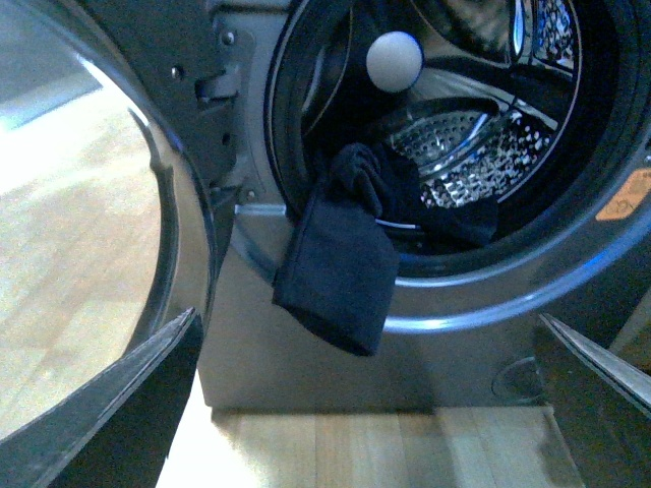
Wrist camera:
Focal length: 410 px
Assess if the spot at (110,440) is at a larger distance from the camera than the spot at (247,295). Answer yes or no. no
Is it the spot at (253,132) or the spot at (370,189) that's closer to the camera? the spot at (253,132)
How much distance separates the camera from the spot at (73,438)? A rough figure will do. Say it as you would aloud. six centimetres
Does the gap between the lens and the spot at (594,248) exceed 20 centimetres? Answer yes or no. yes
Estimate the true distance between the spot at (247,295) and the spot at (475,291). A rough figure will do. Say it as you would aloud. twenty-eight centimetres
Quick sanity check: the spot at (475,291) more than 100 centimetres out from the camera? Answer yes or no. no
